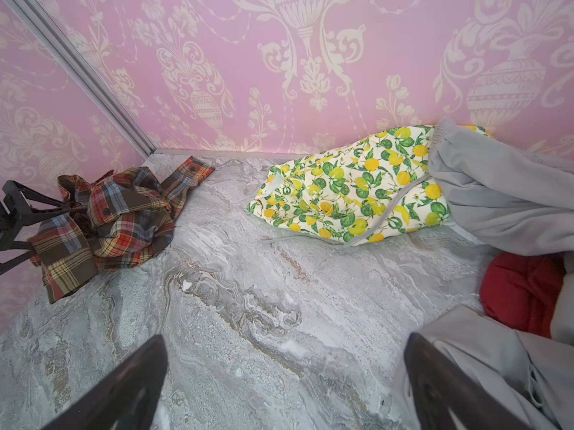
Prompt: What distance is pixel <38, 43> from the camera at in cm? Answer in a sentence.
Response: The distance between the lens and pixel <38, 43> is 53.1 centimeters.

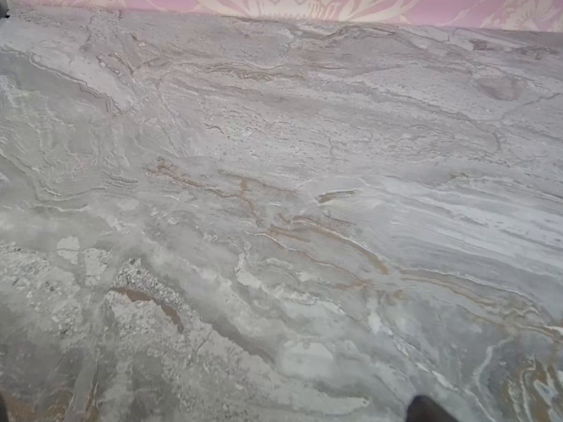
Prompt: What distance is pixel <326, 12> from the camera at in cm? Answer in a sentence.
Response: The distance between the lens and pixel <326, 12> is 41.7 centimeters.

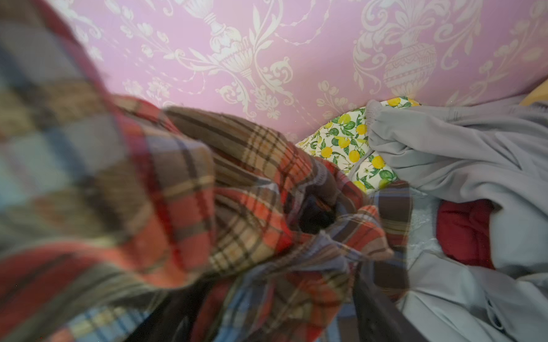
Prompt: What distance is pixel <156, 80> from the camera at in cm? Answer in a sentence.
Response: The distance between the lens and pixel <156, 80> is 46.0 centimeters.

